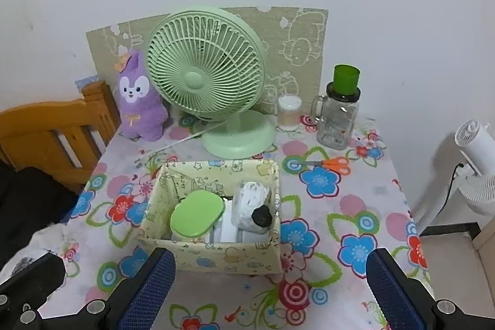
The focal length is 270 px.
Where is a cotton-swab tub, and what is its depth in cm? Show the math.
Location: (289, 113)
Edge pixels: (289, 94), (289, 128)
Apparent size = 128 - 94 = 34 px
Physical size: about 8.2 cm
Distance = focal length * physical size / apparent size = 270 * 8.2 / 34 = 65.1 cm
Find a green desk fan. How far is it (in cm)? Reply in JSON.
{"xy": [207, 78], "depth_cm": 38.5}
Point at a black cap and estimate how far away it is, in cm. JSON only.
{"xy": [261, 215], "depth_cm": 38.4}
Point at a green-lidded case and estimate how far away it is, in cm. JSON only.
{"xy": [197, 213], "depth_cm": 41.6}
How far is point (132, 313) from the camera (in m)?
0.074
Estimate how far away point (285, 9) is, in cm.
49.0
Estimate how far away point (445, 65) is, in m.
0.554
